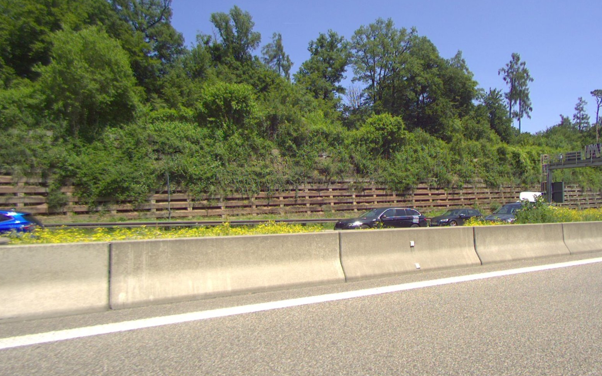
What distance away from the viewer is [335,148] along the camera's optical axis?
3490 centimetres

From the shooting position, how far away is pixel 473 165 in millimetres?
43305

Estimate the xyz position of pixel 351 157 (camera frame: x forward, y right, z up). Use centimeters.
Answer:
(3549, 482, 276)

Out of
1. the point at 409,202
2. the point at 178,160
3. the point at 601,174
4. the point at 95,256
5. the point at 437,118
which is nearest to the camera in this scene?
the point at 95,256

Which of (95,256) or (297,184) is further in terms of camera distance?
(297,184)

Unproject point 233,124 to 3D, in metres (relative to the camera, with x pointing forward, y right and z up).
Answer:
(30.95, -5.37, 4.90)

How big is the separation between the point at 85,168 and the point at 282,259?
76.8 feet

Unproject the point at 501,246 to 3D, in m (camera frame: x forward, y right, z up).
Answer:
(8.46, 4.63, -1.31)

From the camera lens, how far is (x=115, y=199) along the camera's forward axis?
26276 millimetres

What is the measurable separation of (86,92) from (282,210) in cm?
1528

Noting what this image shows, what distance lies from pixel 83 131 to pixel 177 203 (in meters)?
7.41

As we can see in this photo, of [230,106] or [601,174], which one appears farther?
[601,174]

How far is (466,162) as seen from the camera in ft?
140

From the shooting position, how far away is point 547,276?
266 inches

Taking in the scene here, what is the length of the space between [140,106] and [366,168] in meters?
19.5

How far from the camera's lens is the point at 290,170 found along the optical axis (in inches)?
1263

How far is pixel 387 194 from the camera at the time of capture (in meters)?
36.2

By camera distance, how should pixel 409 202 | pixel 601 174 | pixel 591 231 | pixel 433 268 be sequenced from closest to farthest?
pixel 433 268, pixel 591 231, pixel 409 202, pixel 601 174

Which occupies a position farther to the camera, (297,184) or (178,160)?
(297,184)

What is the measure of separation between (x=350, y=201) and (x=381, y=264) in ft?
90.2

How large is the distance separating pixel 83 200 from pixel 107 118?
5.88 meters

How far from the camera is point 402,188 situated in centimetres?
3725

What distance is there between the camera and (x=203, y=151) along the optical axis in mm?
29273
